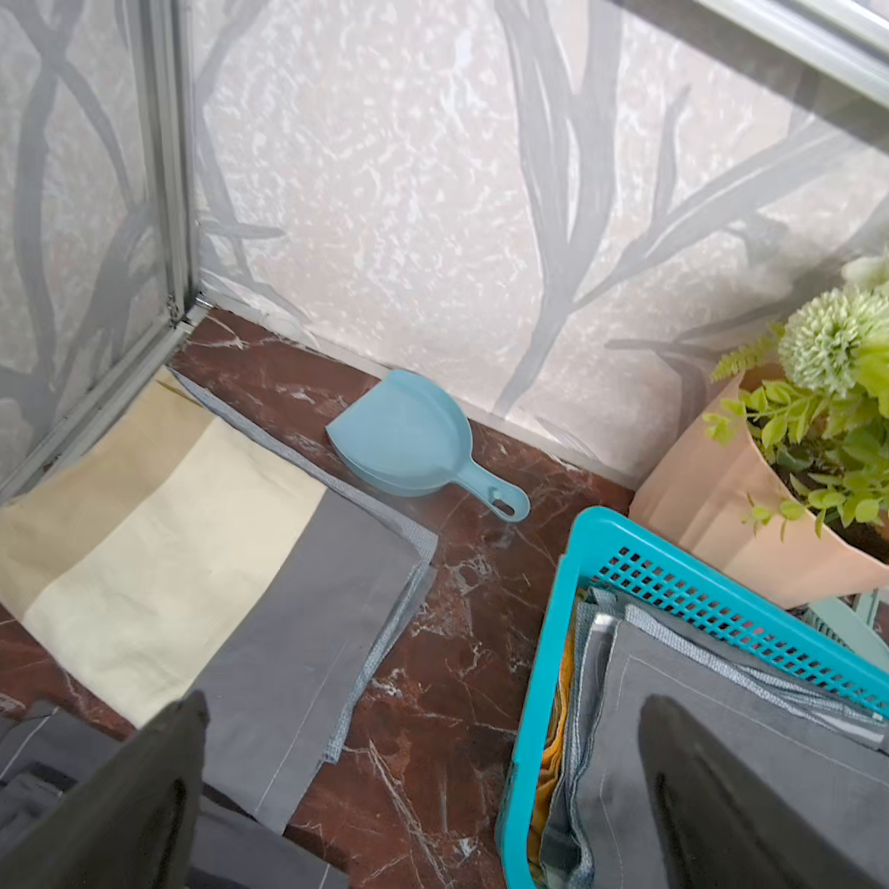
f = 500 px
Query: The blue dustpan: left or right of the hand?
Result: left
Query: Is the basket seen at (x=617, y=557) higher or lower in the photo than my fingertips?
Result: higher
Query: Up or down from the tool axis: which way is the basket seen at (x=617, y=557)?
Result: down
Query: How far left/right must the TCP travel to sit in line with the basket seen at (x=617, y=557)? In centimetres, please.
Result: right 16.9 centimetres
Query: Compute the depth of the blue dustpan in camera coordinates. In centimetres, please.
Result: 51.6 centimetres
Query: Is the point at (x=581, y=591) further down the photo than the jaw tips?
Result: no
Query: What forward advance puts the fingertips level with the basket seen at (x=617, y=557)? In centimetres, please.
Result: 27.4 centimetres
